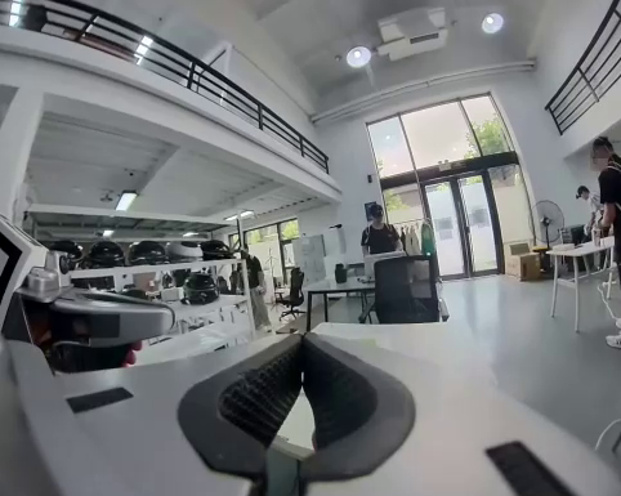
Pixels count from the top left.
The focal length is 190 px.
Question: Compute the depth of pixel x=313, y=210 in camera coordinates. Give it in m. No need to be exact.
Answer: It's 5.94 m away.

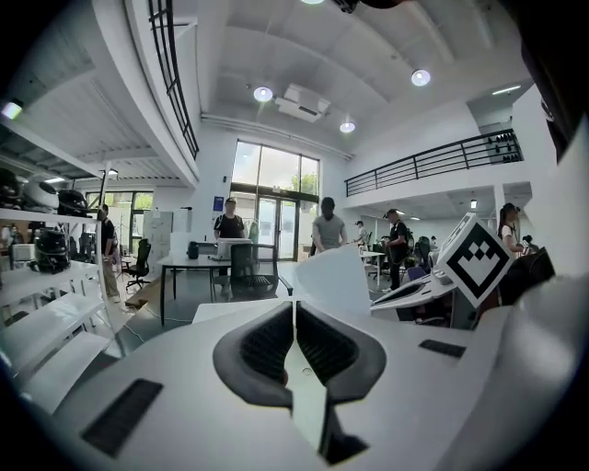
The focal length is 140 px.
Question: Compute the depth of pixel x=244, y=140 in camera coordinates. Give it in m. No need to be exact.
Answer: It's 4.77 m away.

